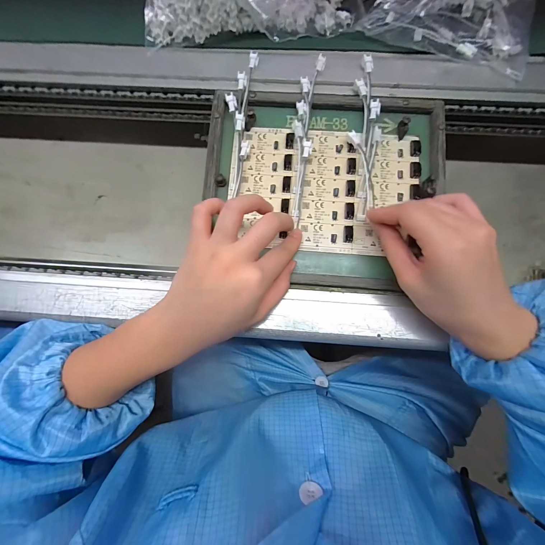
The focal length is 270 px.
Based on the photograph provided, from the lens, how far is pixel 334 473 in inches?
9.61

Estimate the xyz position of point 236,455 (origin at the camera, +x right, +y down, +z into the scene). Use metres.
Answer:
(-0.034, 0.169, 0.247)

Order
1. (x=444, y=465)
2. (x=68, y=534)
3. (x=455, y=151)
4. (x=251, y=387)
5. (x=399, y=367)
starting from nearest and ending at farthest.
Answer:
(x=68, y=534) < (x=444, y=465) < (x=251, y=387) < (x=399, y=367) < (x=455, y=151)

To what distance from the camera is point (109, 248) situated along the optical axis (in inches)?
15.27

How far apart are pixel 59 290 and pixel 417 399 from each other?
49.0 centimetres

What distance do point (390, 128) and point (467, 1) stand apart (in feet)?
0.456

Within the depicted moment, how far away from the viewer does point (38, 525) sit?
0.190 meters

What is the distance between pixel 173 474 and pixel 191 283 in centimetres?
19.1

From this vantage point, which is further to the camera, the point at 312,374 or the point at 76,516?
the point at 312,374

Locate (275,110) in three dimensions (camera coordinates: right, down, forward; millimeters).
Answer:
(3, -173, 286)

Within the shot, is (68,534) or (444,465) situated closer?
(68,534)

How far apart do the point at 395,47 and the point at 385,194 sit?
163 millimetres

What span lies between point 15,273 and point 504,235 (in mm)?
588

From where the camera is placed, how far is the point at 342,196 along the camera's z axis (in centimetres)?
27.5

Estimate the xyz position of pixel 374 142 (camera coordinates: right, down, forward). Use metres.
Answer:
(0.103, -0.132, 0.272)

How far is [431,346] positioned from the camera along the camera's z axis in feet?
0.821

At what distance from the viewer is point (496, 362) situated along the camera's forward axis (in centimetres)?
20.5

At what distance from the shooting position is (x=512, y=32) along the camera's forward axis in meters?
0.270

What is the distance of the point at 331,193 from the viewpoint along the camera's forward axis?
0.276 metres

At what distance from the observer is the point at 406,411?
1.320ft

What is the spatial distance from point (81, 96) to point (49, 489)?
0.387 metres

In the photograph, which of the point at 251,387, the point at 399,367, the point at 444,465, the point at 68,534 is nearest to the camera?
the point at 68,534

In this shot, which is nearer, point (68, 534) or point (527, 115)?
point (68, 534)
